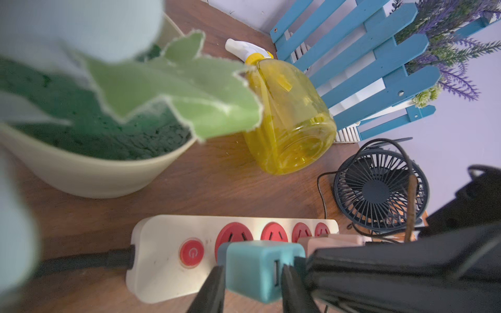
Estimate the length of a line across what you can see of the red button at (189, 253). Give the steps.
Real size: about 1.7 cm
Edges: (179, 253), (204, 253)
Apparent size = 204 - 179 = 25 px
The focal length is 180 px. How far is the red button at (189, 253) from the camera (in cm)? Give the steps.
Distance = focal length * real size / apparent size = 180 * 1.7 / 25 = 12.2 cm
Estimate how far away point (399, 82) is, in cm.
22.2
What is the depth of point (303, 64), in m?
0.309
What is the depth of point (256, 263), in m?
0.103
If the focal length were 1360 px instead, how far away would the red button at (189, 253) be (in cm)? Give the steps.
Distance = focal length * real size / apparent size = 1360 * 1.7 / 25 = 92.5 cm
